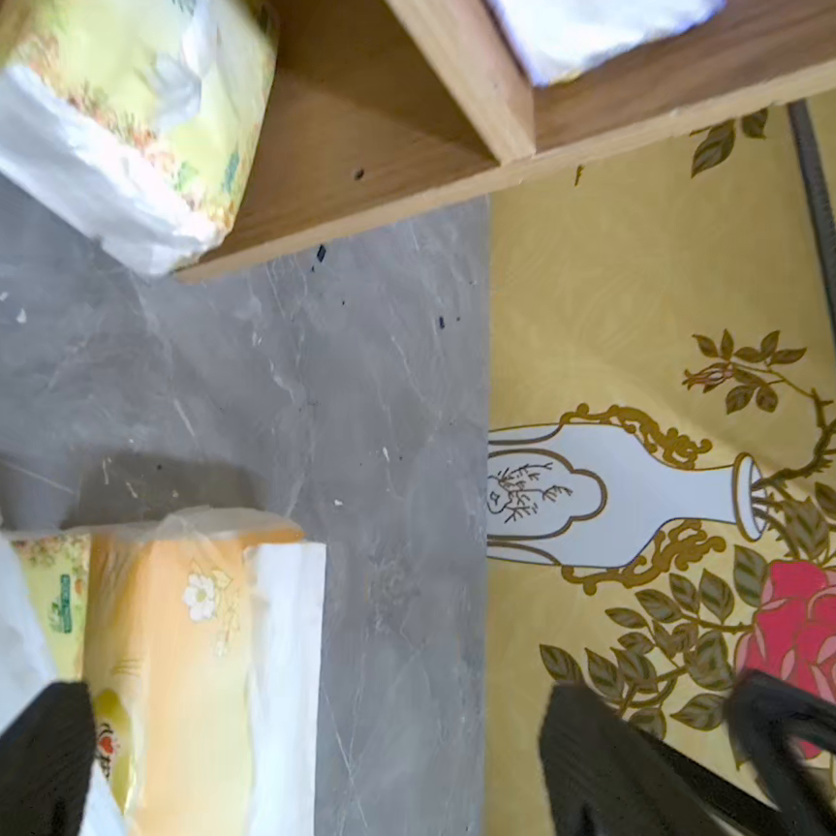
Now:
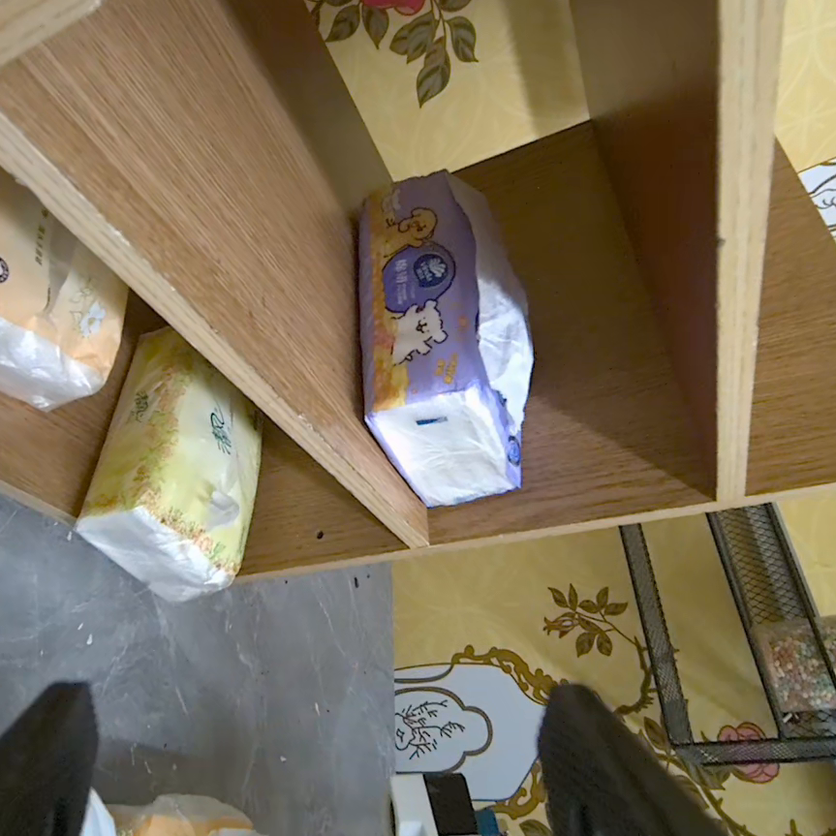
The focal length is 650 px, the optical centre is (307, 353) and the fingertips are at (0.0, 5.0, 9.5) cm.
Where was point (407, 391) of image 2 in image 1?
out of view
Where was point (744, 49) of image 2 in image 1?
out of view
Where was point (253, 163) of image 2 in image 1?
out of view
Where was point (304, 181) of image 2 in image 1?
out of view
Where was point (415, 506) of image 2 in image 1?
[513, 81]
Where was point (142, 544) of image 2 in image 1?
[52, 151]
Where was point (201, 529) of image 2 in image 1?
[149, 131]
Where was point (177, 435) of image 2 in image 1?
out of view
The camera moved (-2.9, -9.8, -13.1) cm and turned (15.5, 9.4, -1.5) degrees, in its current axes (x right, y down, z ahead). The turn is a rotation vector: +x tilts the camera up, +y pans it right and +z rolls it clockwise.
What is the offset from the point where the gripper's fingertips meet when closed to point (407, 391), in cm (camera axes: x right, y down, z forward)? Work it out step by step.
In image 1: out of view, so can't triangulate
Depth by eye ≈ 28.4 cm
Right of the camera = (x - centre x) · depth / focal length = (407 - 307) · 28.4 / 650 = 4.4 cm
Down from the camera = (y - centre y) · depth / focal length = (391 - 353) · 28.4 / 650 = 1.7 cm
From the fingertips = (right, down, depth) - fingertips = (4.4, 1.7, 28.4) - (0.0, 5.0, 9.5) = (4.4, -3.3, 18.9) cm
Is that point where the fingertips would close? no
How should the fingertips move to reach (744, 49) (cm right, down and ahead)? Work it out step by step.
In image 1: out of view, so can't triangulate
Depth by eye ≈ 13.1 cm
Right of the camera ≈ 8.8 cm
Down from the camera ≈ -5.7 cm
From the fingertips = (right, down, depth) - fingertips = (8.8, -5.7, 13.1) - (0.0, 5.0, 9.5) = (8.8, -10.7, 3.6) cm
Is that point where the fingertips would close? no
